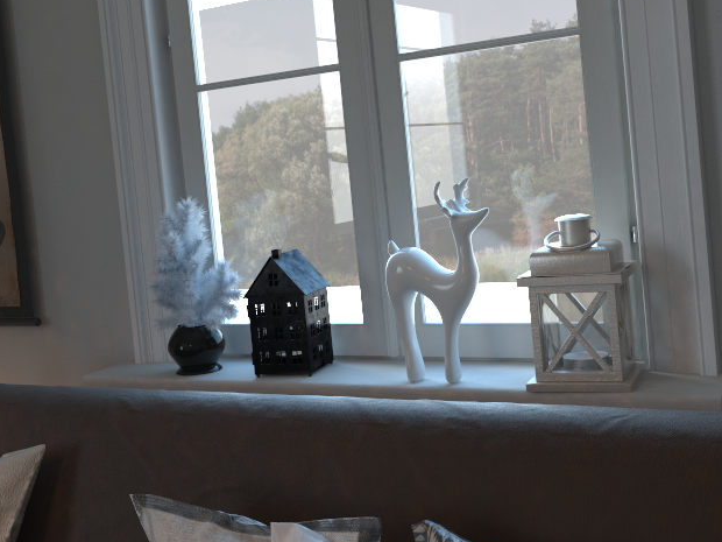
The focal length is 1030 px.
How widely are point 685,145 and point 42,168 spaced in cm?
171

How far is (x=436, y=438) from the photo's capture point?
164 centimetres

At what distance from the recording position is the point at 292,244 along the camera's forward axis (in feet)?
8.14

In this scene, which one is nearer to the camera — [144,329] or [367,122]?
[367,122]

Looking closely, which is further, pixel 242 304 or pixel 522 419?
pixel 242 304

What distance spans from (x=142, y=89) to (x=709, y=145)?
1.37m

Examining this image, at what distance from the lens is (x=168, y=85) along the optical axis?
8.53 feet

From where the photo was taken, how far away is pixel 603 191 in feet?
6.87

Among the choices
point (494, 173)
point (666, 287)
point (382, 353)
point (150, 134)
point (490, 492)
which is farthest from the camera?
point (150, 134)

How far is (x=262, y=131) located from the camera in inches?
97.6

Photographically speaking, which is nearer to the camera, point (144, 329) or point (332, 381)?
point (332, 381)

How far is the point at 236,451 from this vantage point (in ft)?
5.95

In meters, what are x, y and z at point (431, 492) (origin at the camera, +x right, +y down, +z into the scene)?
(0.11, 0.34, 1.62)

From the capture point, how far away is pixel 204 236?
243 centimetres

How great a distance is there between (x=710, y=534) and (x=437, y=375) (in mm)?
837

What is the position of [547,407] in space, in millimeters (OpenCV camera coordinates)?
(295, 214, 1658)

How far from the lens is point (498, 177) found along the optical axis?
7.23 ft

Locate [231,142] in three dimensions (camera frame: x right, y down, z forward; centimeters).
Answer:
(-32, -32, 253)

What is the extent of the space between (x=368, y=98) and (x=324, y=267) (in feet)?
1.37

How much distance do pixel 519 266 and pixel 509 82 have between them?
1.28 feet

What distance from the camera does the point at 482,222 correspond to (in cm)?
224

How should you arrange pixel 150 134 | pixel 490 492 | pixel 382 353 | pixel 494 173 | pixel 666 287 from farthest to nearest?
1. pixel 150 134
2. pixel 382 353
3. pixel 494 173
4. pixel 666 287
5. pixel 490 492

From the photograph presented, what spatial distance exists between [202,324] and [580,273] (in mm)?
943
